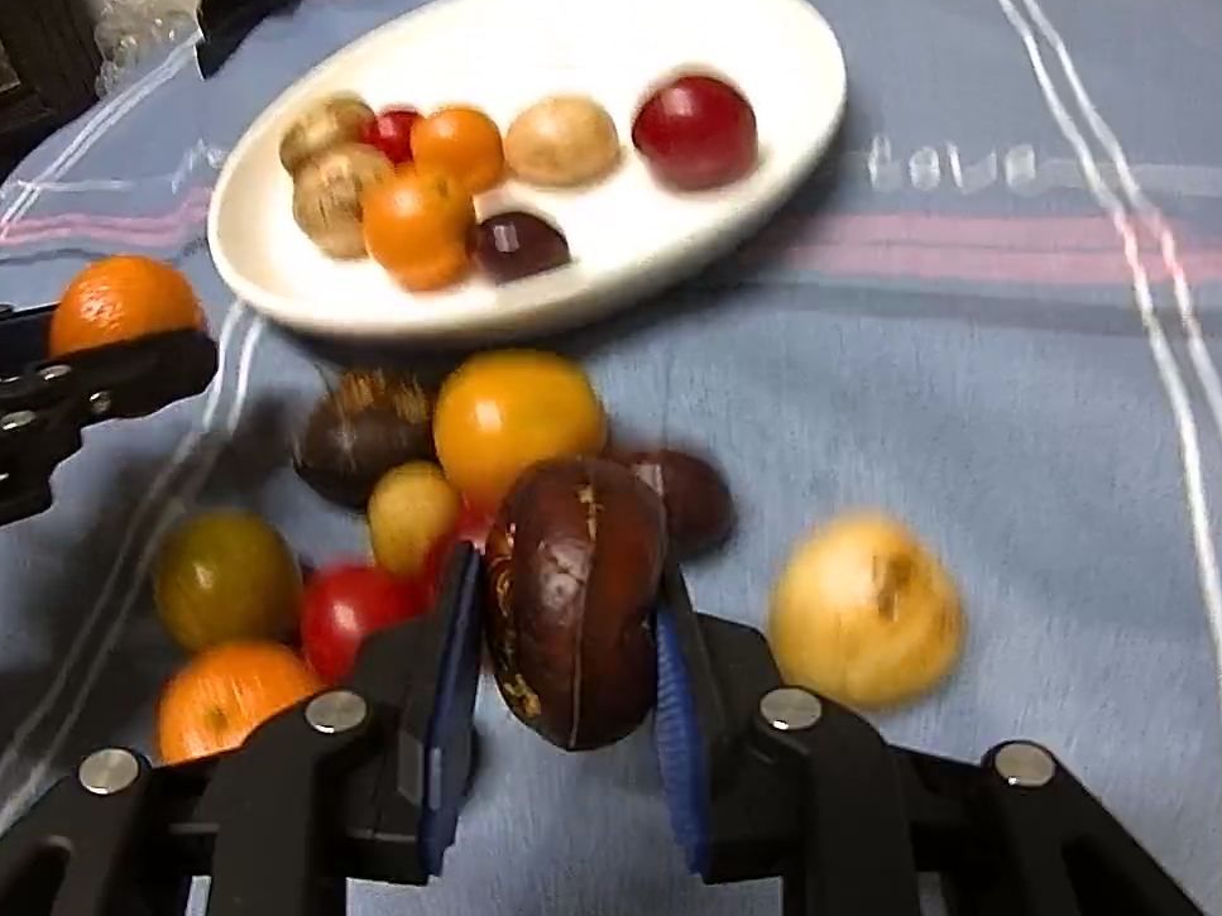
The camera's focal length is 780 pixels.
Input: How much is the width of the dark brown chestnut-like fruit near (579,537) in cm?
Output: 2.1 centimeters.
Input: farther from camera: the red fruit near (699,133) or the dark brown chestnut-like fruit near (579,537)?
Output: The red fruit.
Input: what is distance of the white plate near (593,29) to the camera
[cm]
Output: 35.4 centimeters.
